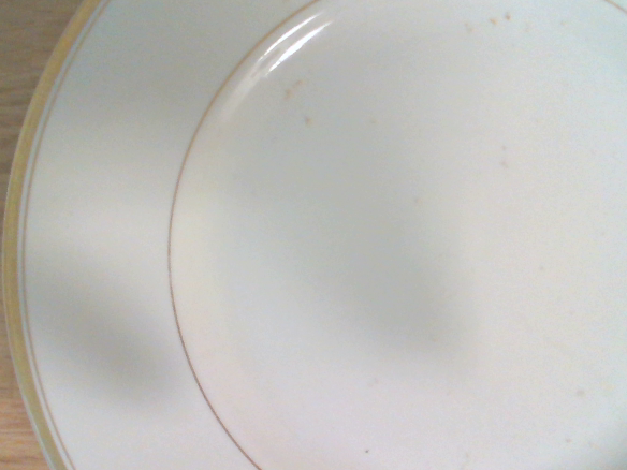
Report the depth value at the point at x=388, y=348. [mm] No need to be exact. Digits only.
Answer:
192
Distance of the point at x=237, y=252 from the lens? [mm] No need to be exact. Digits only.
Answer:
190
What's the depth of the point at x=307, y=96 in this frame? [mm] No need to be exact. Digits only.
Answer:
193
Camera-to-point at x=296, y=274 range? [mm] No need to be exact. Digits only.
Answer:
192
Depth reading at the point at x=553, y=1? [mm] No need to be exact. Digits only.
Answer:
191
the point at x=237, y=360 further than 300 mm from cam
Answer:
no
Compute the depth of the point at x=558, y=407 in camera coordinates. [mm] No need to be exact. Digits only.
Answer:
193
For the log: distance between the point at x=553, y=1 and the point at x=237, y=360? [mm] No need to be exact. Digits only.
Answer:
139
